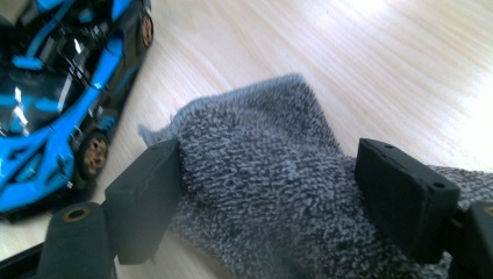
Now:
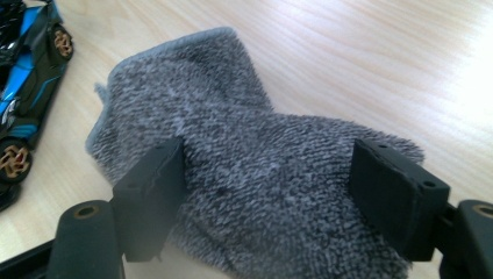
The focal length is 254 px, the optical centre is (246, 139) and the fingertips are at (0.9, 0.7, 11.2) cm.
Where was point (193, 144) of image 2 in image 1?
[314, 190]
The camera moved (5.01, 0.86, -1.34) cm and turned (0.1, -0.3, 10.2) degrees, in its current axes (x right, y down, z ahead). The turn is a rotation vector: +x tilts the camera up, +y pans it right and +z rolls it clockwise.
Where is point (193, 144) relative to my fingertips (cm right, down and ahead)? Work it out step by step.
Match in image 1: (314, 190)
Lens distortion: small
With the camera's turn undone = (314, 190) rotated by (-0.1, 0.3, -10.2) degrees = (323, 178)
Parallax in x = 323 - 193 = 130 px
Pixels from centre = 323 - 246 = 77 px
Depth = (focal length * move right - pixels from centre * move ahead) / parallax = (254 * 5.01 - 77 * (-1.34)) / 130 = (1272.54 - (-103.18)) / 130 = 1375.72 / 130 = 10.6 cm
Right of the camera = (x - centre x) * depth / focal length = (193 - 246) * 10.6 / 254 = -2.2 cm
Down from the camera = (y - centre y) * depth / focal length = (144 - 139) * 10.6 / 254 = 0.2 cm
Offset = (right, down, depth) - fingertips = (-2.2, 0.2, 10.6) - (0.9, 0.7, 11.2) = (-3.1, -0.5, -0.6) cm
Would the fingertips close on that exact spot? maybe
